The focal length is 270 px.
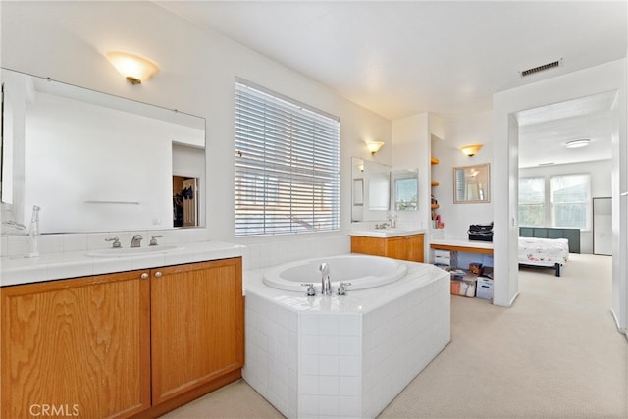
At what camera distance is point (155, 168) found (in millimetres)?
1950

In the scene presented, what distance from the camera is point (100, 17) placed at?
172 centimetres

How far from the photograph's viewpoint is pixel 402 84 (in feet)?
10.3

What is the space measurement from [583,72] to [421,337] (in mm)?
3144

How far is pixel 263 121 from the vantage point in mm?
2619

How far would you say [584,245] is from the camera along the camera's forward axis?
7.07 meters

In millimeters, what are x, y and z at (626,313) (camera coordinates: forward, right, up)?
(2488, 2892, -962)

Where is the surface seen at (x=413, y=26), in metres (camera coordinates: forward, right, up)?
(2.13, 0.79, 1.45)

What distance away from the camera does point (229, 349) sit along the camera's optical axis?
1.74 meters

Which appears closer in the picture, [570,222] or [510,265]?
[510,265]

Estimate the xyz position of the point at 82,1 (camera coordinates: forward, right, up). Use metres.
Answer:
(1.66, -1.42, 1.28)

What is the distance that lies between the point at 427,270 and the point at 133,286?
88.1 inches

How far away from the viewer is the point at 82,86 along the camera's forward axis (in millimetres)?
1671

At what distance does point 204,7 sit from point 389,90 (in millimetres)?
2180

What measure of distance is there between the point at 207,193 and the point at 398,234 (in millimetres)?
2375

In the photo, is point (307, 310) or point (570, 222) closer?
point (307, 310)

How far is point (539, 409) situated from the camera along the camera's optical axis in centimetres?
155

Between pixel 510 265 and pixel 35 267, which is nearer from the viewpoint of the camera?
pixel 35 267

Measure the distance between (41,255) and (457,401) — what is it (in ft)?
8.20

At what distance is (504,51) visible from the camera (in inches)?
97.1

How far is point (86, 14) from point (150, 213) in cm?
129

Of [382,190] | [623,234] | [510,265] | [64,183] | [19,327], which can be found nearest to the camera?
[19,327]

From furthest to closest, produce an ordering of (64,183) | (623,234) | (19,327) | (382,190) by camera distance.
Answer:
(382,190) → (623,234) → (64,183) → (19,327)
